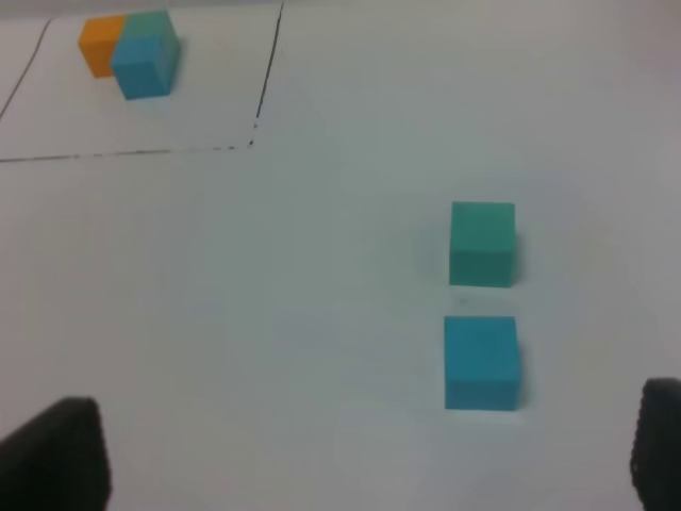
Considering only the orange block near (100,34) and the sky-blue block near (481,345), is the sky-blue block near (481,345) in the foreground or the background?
The foreground.

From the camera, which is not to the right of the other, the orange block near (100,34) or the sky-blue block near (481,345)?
The orange block.

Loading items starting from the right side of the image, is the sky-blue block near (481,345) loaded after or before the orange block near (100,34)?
Before.

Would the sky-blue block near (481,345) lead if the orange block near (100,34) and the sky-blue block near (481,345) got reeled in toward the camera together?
Yes.

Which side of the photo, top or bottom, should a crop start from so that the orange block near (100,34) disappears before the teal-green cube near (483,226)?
Top.

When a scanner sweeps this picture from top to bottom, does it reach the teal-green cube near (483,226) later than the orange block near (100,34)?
Yes.

